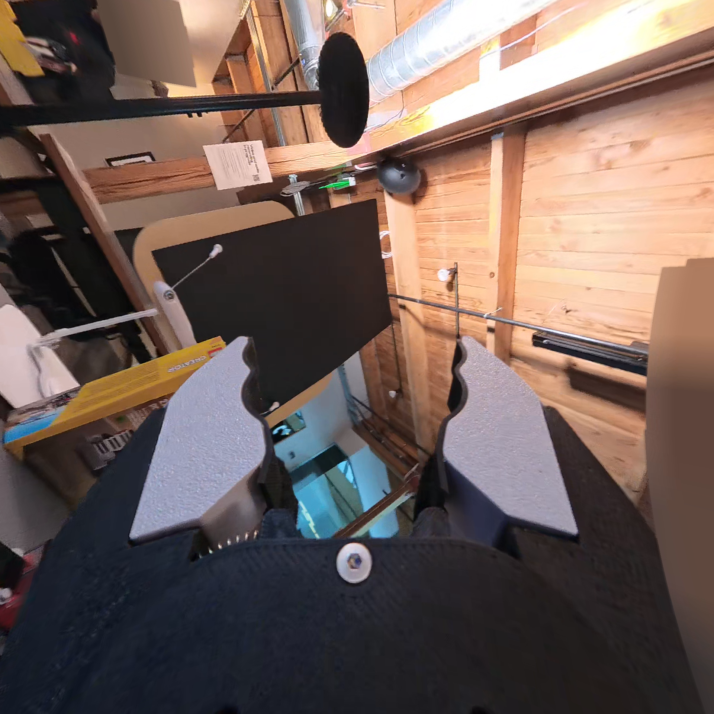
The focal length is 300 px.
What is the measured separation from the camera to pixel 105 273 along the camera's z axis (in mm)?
1293

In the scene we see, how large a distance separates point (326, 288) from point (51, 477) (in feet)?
1.397

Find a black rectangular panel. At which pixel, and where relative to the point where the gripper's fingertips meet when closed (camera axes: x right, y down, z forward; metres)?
[278,293], offset (-0.124, -0.090, 0.330)

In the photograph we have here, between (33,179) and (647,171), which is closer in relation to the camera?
(33,179)

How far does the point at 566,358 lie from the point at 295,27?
3.671 metres

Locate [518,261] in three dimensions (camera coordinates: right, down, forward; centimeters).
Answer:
(141.0, -83.2, 261.4)

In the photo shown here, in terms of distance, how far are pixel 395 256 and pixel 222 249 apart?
3.338 metres

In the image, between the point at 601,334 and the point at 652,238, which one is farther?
the point at 601,334

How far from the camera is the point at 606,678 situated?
38mm

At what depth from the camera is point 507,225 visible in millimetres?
2399

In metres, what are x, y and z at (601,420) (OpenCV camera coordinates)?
(2.097, 0.546, 2.565)

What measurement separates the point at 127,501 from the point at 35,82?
2.066 metres

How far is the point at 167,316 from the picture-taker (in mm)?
357

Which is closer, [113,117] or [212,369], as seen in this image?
[212,369]

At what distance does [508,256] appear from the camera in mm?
2539

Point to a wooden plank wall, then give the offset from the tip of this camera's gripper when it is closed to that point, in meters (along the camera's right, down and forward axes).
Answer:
(579, 231), offset (1.605, -0.893, 2.016)

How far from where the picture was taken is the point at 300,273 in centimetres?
49.6

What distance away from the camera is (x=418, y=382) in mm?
4352

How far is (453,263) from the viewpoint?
10.400ft
